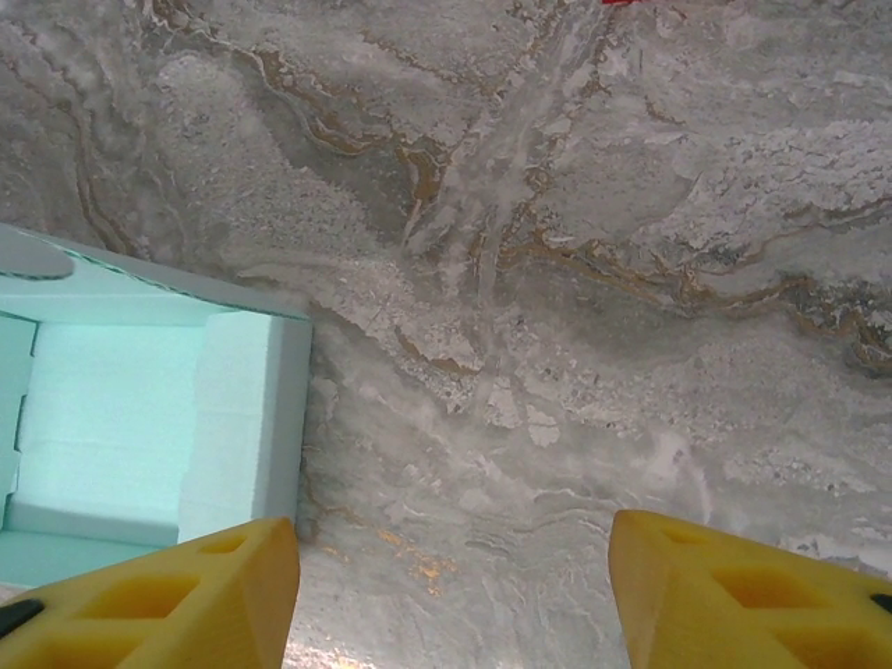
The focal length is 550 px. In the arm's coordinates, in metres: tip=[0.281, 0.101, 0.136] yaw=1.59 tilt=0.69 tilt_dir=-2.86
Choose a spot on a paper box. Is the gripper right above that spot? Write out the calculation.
Paper box: pixel (141, 434)
Spot straight below the gripper: (517, 493)
Error right in the picture: about -0.168 m
Error up in the picture: about 0.025 m
Picture right, in the arm's axes = (cos(yaw), sin(yaw)) = (cos(1.59), sin(1.59)) = (-0.019, 1.000)
Picture up, in the arm's axes = (-sin(yaw), cos(yaw)) = (-1.000, -0.019)
Move = error right * picture right + error up * picture up = -0.168 * (-0.019, 1.000) + 0.025 * (-1.000, -0.019) = (-0.022, -0.168) m
Target = tip + move = (0.281, 0.101) + (-0.022, -0.168) = (0.259, -0.067) m
Length of the move = sqrt((-0.022)^2 + (-0.168)^2) = 0.169 m
Lined up (within 0.02 m)? 0.169 >= 0.02, so no
